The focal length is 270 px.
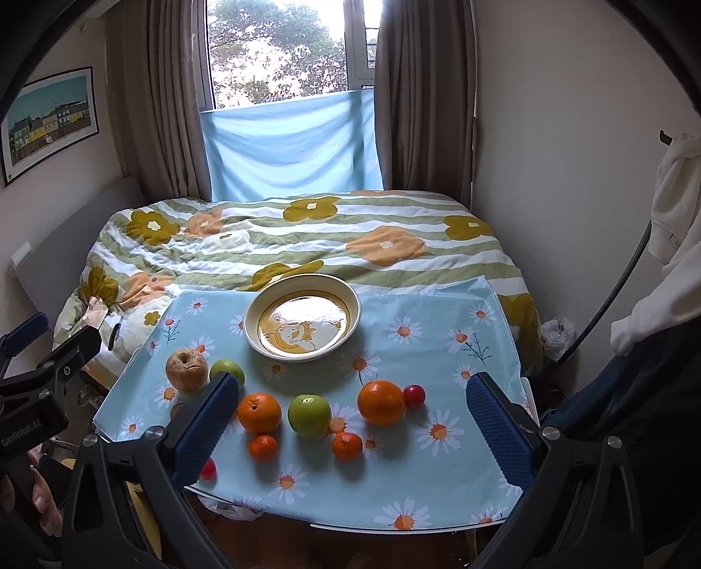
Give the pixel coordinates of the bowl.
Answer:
[263, 342]

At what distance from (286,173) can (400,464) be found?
1.66m

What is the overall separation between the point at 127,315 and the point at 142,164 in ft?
3.65

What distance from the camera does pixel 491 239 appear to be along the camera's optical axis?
35.58 inches

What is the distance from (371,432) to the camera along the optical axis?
1.031 feet

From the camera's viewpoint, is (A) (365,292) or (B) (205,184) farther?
(B) (205,184)

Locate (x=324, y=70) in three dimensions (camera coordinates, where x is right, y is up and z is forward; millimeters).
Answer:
(-158, 1347, 1151)

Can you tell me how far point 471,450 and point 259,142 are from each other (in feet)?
5.76

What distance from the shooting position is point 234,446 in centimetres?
29.8

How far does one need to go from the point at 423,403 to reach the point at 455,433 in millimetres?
63

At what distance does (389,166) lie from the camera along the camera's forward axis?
1.42m

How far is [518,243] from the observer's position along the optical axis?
3.242ft

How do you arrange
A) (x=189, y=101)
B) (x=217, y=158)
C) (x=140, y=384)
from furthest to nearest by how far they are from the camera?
(x=217, y=158), (x=189, y=101), (x=140, y=384)

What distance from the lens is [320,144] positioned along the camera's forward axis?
1.43 meters

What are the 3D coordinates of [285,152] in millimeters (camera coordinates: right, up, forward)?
(-405, 900, 1446)

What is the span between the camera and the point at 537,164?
0.75 m

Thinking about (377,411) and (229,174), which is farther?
(229,174)

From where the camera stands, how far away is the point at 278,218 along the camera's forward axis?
1.17 metres
